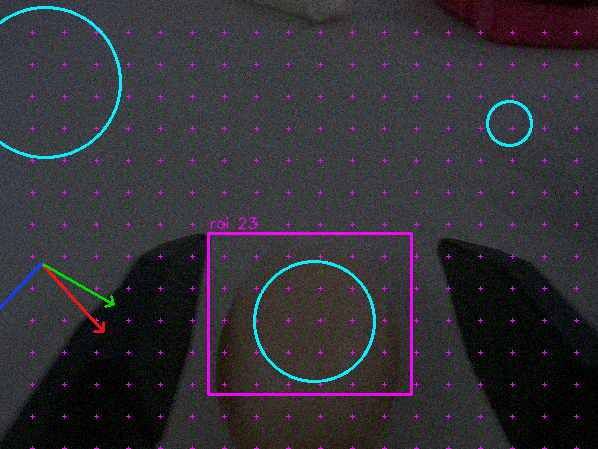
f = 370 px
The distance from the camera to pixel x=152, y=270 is seventy-four millimetres.
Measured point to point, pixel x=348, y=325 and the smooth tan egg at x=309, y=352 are eleven millimetres apart.
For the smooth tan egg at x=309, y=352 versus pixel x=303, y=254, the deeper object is pixel x=303, y=254.
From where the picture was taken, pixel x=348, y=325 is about seventy-six millimetres away.
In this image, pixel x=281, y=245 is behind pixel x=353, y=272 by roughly thirty-eight millimetres.
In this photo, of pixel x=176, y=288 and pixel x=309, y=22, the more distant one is pixel x=309, y=22.
